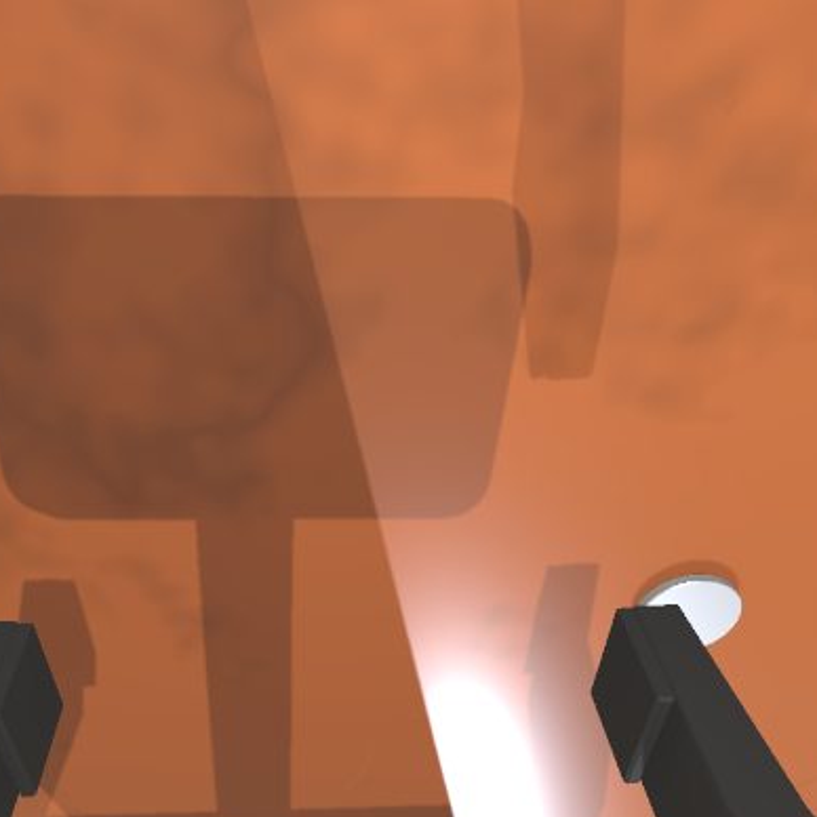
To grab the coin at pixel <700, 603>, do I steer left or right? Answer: right
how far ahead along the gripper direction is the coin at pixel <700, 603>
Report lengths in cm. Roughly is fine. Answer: approx. 2 cm
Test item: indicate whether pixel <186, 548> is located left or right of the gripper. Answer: left
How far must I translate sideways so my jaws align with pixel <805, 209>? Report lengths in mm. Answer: 64 mm to the right
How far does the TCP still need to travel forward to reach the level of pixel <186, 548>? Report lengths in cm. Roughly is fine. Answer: approx. 2 cm
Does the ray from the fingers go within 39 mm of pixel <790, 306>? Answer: no
